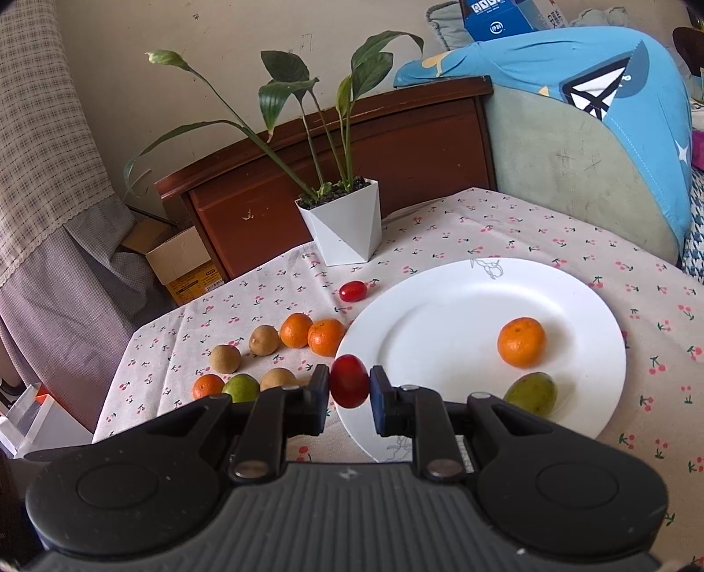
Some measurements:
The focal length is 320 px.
Along the camera's viewing axis, the spot at pixel (556,127) is 32 cm out.
The depth of the spot at pixel (454,214) is 42 cm.
The spot at pixel (243,230) has a depth from the camera of 42 cm.
Comparing how far the spot at pixel (289,160) and the spot at pixel (617,195) are from the camera, the farther is the spot at pixel (289,160).
